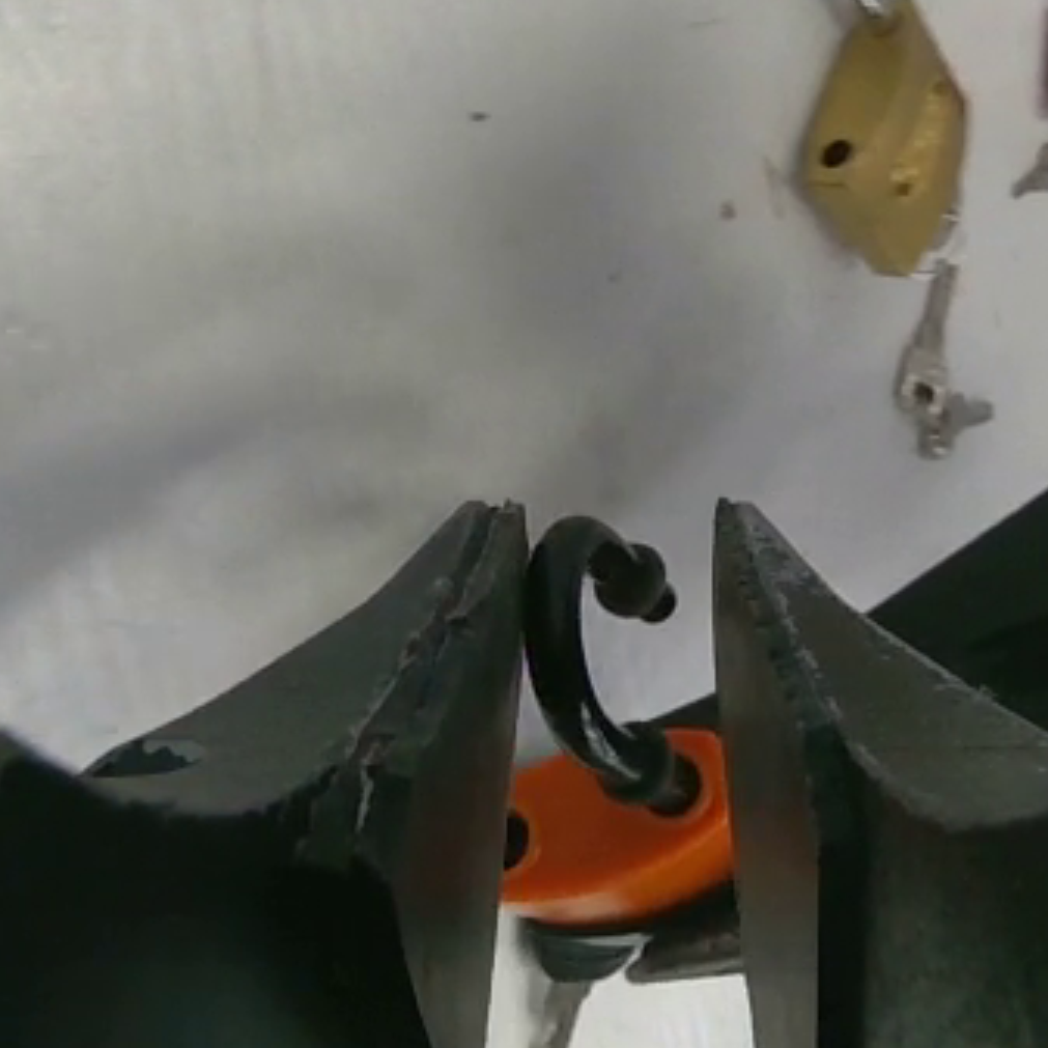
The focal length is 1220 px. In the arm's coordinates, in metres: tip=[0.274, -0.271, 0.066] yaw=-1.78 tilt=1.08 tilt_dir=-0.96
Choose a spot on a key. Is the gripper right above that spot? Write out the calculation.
Key: pixel (570, 962)
Spot straight below the gripper: (582, 521)
Error right in the image ≈ 0.023 m
Error up in the image ≈ -0.085 m
Image right, in the arm's axes = (cos(yaw), sin(yaw)) = (cos(-1.78), sin(-1.78)) = (-0.208, -0.978)
Image up, in the arm's axes = (-sin(yaw), cos(yaw)) = (0.978, -0.208)
Move = error right * image right + error up * image up = 0.023 * (-0.208, -0.978) + (-0.085) * (0.978, -0.208) = (-0.088, -0.005) m
New position = tip + move = (0.274, -0.271) + (-0.088, -0.005) = (0.186, -0.276) m
Length of the move = sqrt((-0.088)^2 + (-0.005)^2) = 0.088 m
Lined up (within 0.02 m)? 0.088 >= 0.02, so no
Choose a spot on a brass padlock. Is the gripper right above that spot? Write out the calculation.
Brass padlock: pixel (887, 129)
Spot straight below the gripper: (582, 521)
Error right in the image ≈ 0.122 m
Error up in the image ≈ 0.051 m
Image right, in the arm's axes = (cos(yaw), sin(yaw)) = (cos(-1.78), sin(-1.78)) = (-0.208, -0.978)
Image up, in the arm's axes = (-sin(yaw), cos(yaw)) = (0.978, -0.208)
Move = error right * image right + error up * image up = 0.122 * (-0.208, -0.978) + 0.051 * (0.978, -0.208) = (0.025, -0.130) m
New position = tip + move = (0.274, -0.271) + (0.025, -0.130) = (0.299, -0.401) m
Length of the move = sqrt(0.025^2 + (-0.130)^2) = 0.132 m
Lined up (within 0.02 m)? 0.132 >= 0.02, so no
